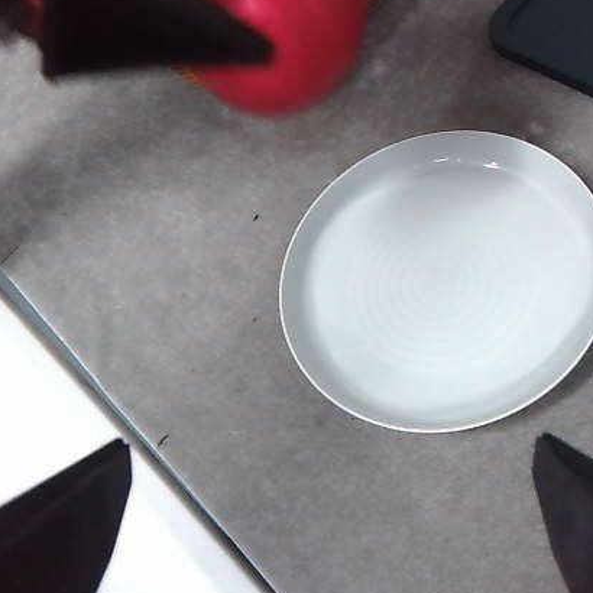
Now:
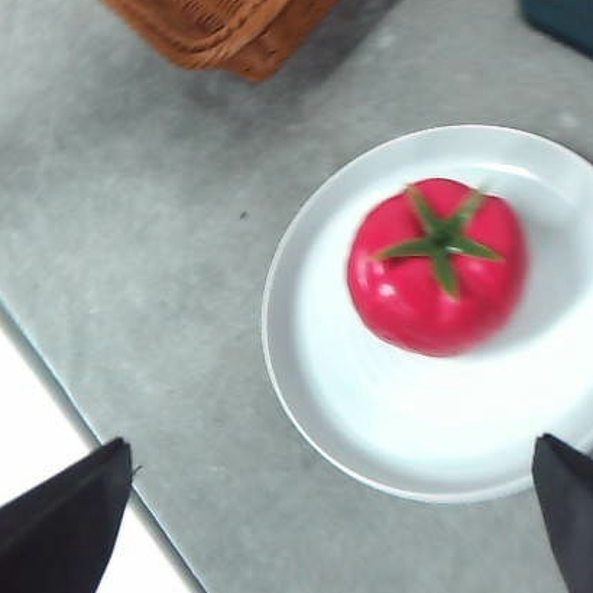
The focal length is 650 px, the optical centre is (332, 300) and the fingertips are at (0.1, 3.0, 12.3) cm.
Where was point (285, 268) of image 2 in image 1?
[297, 257]
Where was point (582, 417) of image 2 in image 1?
[557, 358]
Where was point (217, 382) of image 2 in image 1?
[236, 359]
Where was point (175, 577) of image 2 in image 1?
[199, 532]
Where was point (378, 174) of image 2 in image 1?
[376, 174]
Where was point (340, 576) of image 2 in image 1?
[354, 512]
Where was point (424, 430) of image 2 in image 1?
[423, 382]
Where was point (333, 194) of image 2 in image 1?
[337, 193]
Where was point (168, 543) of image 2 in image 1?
[193, 501]
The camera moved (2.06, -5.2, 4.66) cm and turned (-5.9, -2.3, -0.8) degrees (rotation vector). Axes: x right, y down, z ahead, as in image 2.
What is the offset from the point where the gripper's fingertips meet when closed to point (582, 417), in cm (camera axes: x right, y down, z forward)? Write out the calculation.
In image 1: (557, 358)
Lens distortion: small
With the camera's turn undone = (557, 358) rotated by (5.9, 2.3, 0.8) degrees = (585, 295)
Shift in y = 295 - 417 = -122 px
Pixels from centre = 295 - 300 = -5 px
Depth = (focal length * move down - pixels from centre * move ahead) / shift = (650 * (-5.2) - (-5) * 4.66) / (-122) = (-3380 - (-23.3)) / (-122) = -3356.7 / (-122) = 27.5 cm
Right of the camera = (x - centre x) * depth / focal length = (582 - 332) * 27.5 / 650 = 10.6 cm
Down from the camera = (y - centre y) * depth / focal length = (417 - 300) * 27.5 / 650 = 5.0 cm
From the fingertips = (right, down, depth) - fingertips = (10.6, 5.0, 27.5) - (0.1, 3.0, 12.3) = (10.5, 2.0, 15.2) cm
Is that point where the fingertips would close? no
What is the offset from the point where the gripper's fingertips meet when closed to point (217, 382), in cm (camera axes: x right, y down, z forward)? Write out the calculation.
In image 1: (236, 359)
Lens distortion: small
With the camera's turn undone = (236, 359) rotated by (5.9, 2.3, 0.8) degrees = (263, 291)
Shift in y = 291 - 382 = -91 px
Pixels from centre = 291 - 300 = -9 px
Depth = (focal length * move down - pixels from centre * move ahead) / shift = (650 * (-5.2) - (-9) * 4.66) / (-91) = (-3380 - (-41.94)) / (-91) = -3338.06 / (-91) = 36.7 cm
Right of the camera = (x - centre x) * depth / focal length = (217 - 332) * 36.7 / 650 = -6.5 cm
Down from the camera = (y - centre y) * depth / focal length = (382 - 300) * 36.7 / 650 = 4.6 cm
From the fingertips = (right, down, depth) - fingertips = (-6.5, 4.6, 36.7) - (0.1, 3.0, 12.3) = (-6.6, 1.6, 24.4) cm
Is that point where the fingertips would close? no
